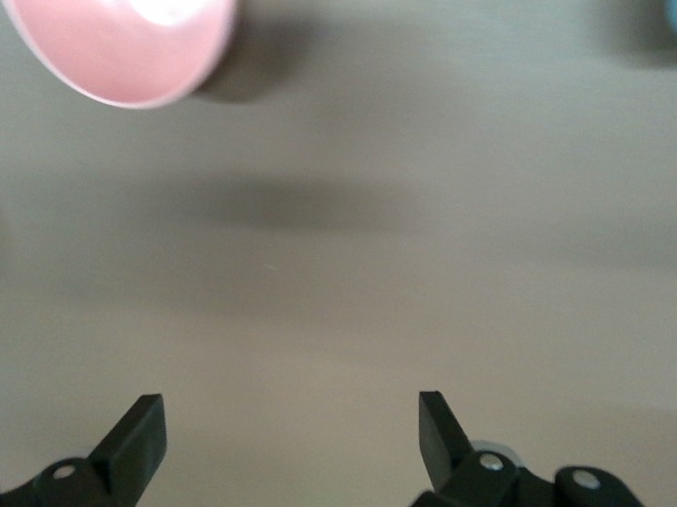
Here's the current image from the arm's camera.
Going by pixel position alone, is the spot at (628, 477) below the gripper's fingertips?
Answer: Yes
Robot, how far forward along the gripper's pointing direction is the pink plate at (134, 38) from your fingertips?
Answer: ~15.3 cm
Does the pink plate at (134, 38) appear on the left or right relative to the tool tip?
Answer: Left
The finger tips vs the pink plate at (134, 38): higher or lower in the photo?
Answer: Lower
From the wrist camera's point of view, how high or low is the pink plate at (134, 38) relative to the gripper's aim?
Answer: Up by 18.2 cm
